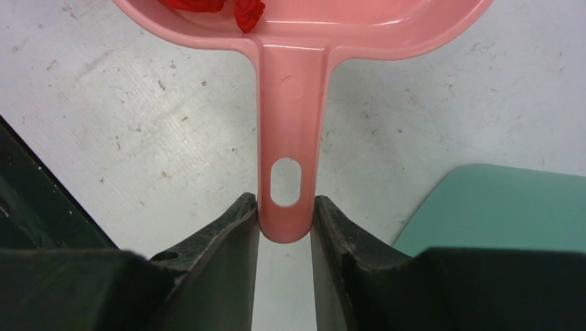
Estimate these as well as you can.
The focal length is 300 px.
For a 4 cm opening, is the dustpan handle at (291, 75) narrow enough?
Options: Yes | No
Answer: Yes
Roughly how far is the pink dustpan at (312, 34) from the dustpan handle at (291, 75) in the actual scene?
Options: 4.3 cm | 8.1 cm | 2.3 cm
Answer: 2.3 cm
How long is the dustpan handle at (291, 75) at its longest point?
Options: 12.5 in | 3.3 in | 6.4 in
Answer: 3.3 in
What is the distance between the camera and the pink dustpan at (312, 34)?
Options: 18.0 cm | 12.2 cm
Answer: 12.2 cm
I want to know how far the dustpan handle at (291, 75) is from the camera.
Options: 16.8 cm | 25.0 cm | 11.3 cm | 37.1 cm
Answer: 11.3 cm
